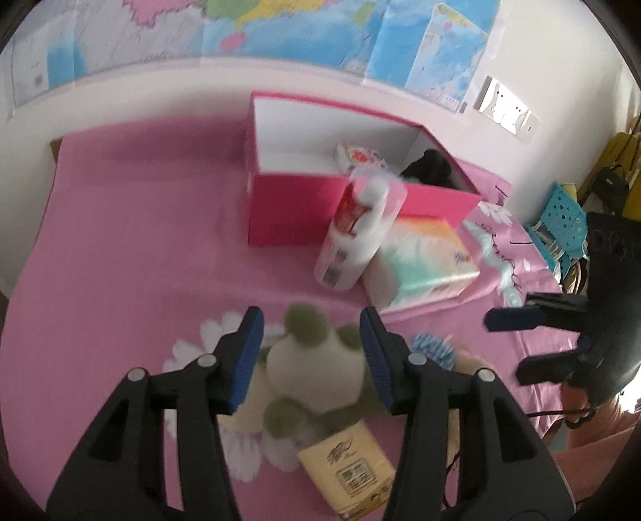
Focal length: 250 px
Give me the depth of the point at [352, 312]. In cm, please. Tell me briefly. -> Somewhere near 21.6 cm.
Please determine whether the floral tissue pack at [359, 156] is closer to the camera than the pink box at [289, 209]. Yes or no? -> no
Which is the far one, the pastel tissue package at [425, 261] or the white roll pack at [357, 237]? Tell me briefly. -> Looks like the pastel tissue package.
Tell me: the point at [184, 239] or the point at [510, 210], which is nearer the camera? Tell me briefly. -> Going with the point at [184, 239].
